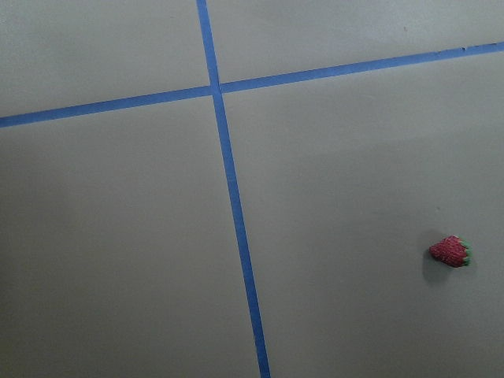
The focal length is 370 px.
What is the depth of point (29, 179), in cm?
35.7
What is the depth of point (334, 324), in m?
0.371
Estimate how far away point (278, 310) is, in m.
0.368
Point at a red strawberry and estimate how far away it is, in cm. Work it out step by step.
Pixel: (452, 251)
Opposite edges: (445, 263), (458, 237)
Apparent span = √((458 − 445)² + (263 − 237)²) = 29 px
Actual span ≈ 2.8 cm
Distance = focal length × actual span / apparent span = 370 × 2.8 / 29 = 35.7 cm
